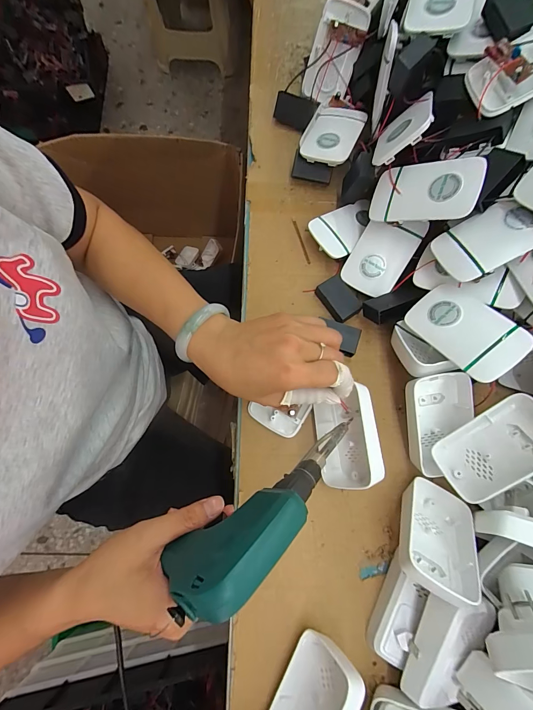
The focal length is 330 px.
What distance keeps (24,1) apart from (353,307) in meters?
1.641

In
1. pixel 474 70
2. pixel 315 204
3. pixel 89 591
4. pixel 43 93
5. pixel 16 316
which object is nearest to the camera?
pixel 16 316

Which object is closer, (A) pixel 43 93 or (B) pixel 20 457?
(B) pixel 20 457

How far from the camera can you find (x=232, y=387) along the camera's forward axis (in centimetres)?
28.7

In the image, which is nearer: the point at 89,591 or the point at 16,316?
the point at 16,316

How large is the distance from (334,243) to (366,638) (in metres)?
0.387

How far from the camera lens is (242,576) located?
190 mm

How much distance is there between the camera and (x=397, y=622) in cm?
27.7

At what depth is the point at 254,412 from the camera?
1.109 ft

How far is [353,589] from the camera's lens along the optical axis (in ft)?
1.002

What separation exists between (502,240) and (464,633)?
323 mm

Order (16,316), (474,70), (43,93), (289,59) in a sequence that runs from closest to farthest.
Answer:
(16,316) < (474,70) < (289,59) < (43,93)

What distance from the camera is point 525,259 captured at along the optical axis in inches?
11.62

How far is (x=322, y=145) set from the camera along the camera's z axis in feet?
1.263

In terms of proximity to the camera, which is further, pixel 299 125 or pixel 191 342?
pixel 299 125

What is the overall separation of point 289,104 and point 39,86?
1264 millimetres

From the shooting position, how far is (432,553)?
28.1 centimetres

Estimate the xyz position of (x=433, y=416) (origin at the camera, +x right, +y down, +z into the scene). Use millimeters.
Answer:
(168, 62, 331)

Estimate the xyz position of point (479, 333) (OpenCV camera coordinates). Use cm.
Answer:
(18.7, -1.9, 29.0)

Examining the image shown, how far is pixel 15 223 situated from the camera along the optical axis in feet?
0.685

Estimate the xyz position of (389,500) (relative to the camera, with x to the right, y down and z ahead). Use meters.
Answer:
(0.121, 0.143, 0.322)

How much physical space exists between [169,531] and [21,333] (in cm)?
17.4

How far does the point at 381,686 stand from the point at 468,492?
183 mm
